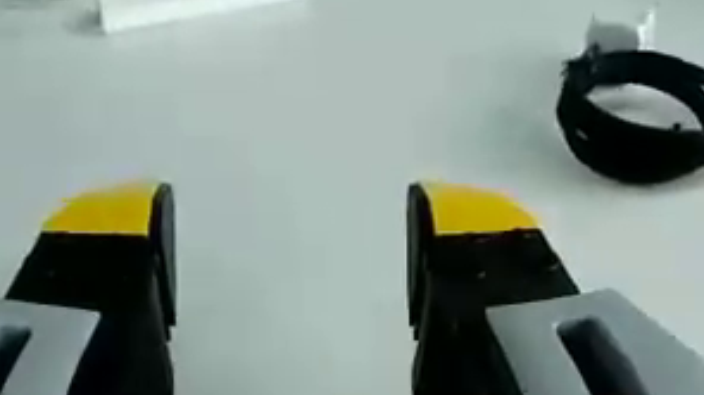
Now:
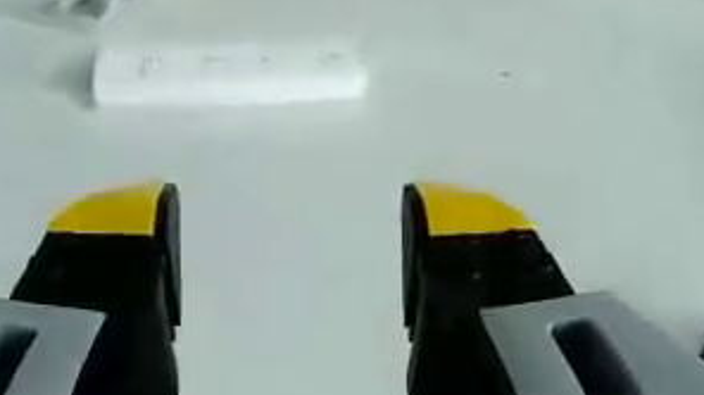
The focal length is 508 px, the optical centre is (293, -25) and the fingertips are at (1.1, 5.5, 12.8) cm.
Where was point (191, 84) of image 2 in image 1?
[176, 3]
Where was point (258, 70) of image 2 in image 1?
out of view
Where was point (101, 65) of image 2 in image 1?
[102, 2]
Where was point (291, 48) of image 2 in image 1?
out of view
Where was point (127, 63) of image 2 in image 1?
out of view
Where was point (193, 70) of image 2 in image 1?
out of view
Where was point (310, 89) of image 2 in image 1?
out of view
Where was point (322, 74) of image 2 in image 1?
out of view
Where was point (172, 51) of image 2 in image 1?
out of view
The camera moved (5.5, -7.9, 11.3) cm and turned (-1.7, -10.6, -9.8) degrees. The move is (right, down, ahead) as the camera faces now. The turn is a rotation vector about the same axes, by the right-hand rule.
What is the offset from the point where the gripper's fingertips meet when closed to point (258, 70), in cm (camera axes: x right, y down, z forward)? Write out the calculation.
Match in image 1: out of view, so can't triangulate
Estimated depth ≈ 36.7 cm
Right of the camera ≈ -2.6 cm
Down from the camera ≈ 7.0 cm
Offset = (right, down, depth) - fingertips = (-2.6, 7.0, 36.7) - (1.1, 5.5, 12.8) = (-3.7, 1.5, 23.9) cm
Is that point where the fingertips would close? no
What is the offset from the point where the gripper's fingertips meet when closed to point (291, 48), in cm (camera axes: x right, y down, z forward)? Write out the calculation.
Match in image 1: out of view, so can't triangulate
Estimated depth ≈ 39.4 cm
Right of the camera = (x - centre x) × depth / focal length = (291 - 293) × 39.4 / 508 = -0.2 cm
Down from the camera = (y - centre y) × depth / focal length = (48 - (-25)) × 39.4 / 508 = 5.7 cm
Offset = (right, down, depth) - fingertips = (-0.2, 5.7, 39.4) - (1.1, 5.5, 12.8) = (-1.3, 0.2, 26.6) cm
Is that point where the fingertips would close? no
